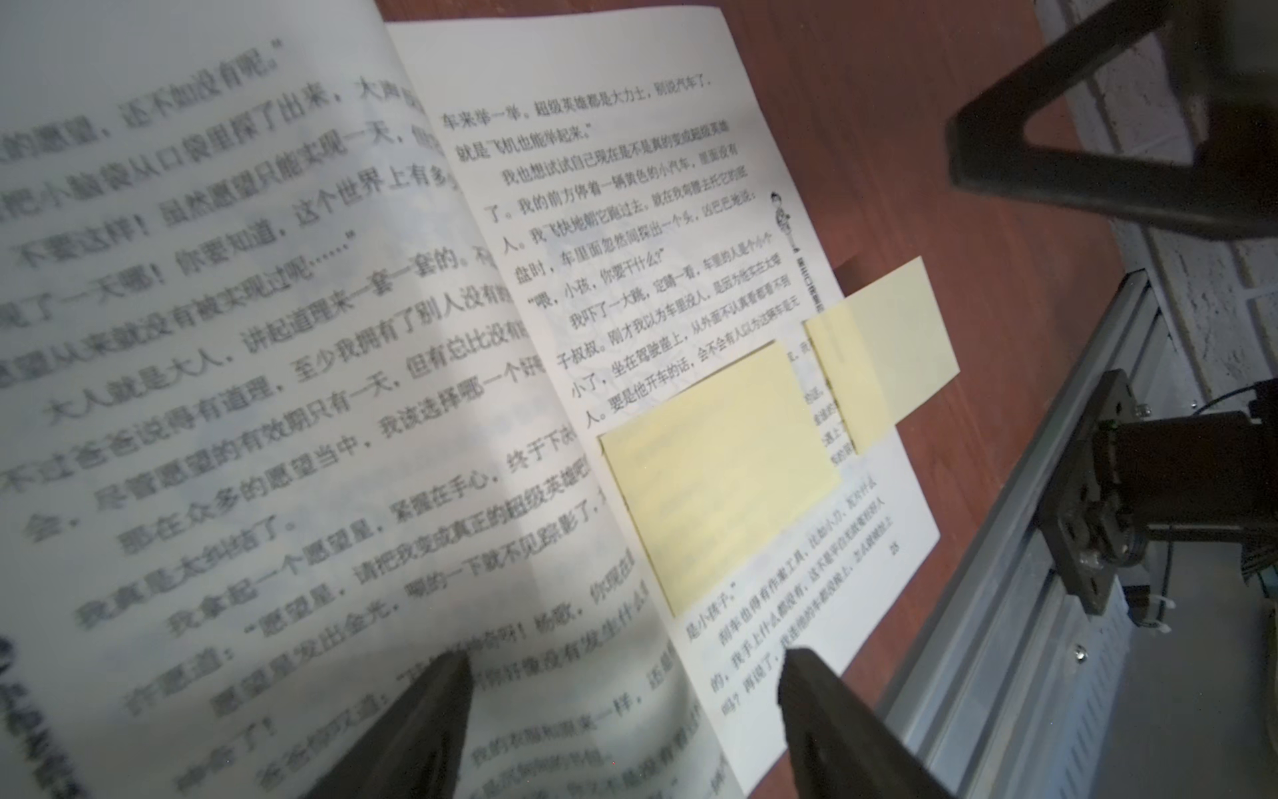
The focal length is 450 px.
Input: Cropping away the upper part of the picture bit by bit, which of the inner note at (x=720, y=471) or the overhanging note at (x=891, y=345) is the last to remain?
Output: the inner note
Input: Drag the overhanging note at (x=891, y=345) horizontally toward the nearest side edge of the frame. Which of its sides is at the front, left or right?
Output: right
